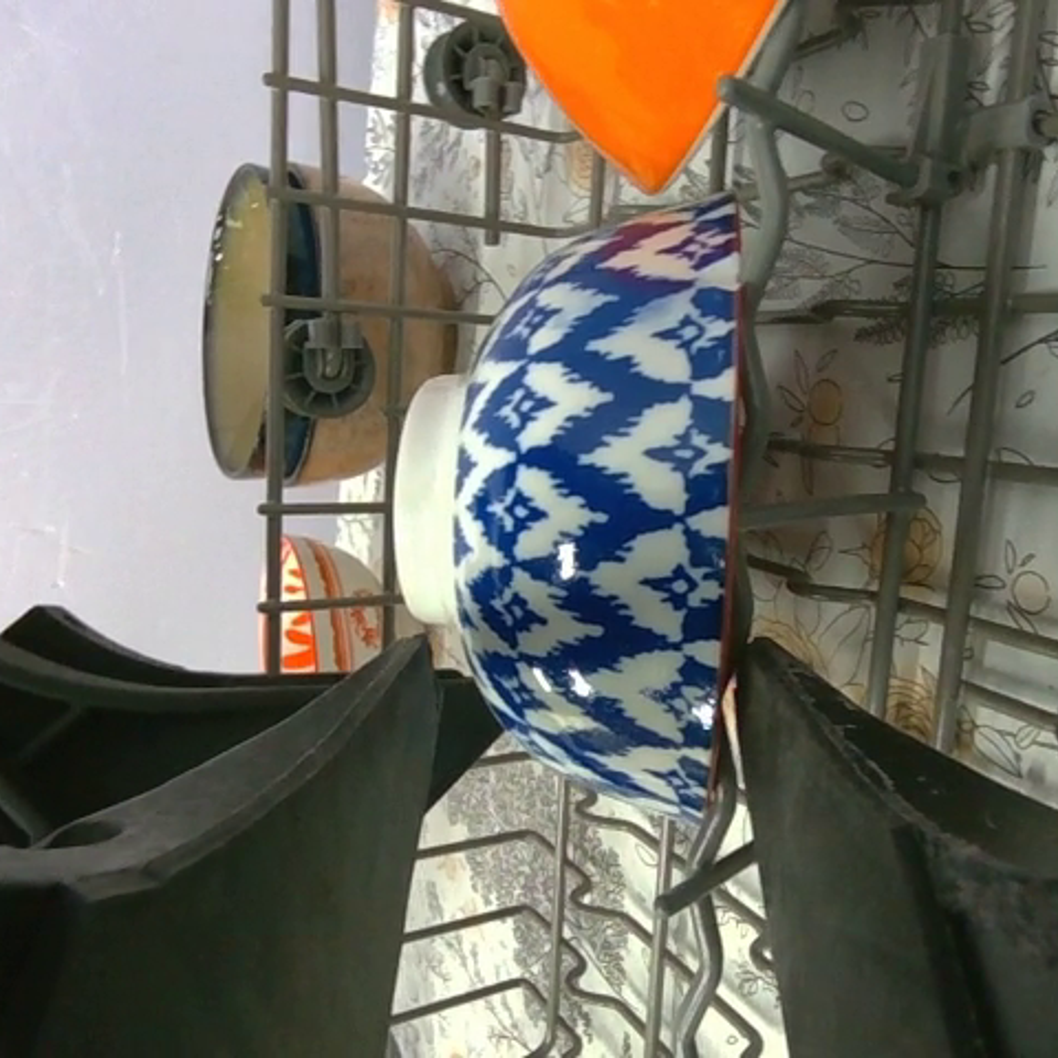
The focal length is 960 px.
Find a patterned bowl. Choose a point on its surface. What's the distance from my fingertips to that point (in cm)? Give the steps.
Where the fingertips would meet: pixel (583, 657), depth ≈ 14.9 cm
Patterned bowl: pixel (563, 494), depth ≈ 13.4 cm
Forward = object depth − fingertip depth = 13.4 − 14.9 = -1.5 cm
Right of the fingertips ≈ -0.3 cm
Down from the fingertips ≈ -2.5 cm
Distance = √(forward² + right² + down²) = √((-1.5)² + (-0.3)² + (-2.5)²) = 2.9 cm
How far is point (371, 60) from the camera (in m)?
0.49
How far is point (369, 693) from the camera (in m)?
0.12
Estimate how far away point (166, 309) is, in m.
0.53
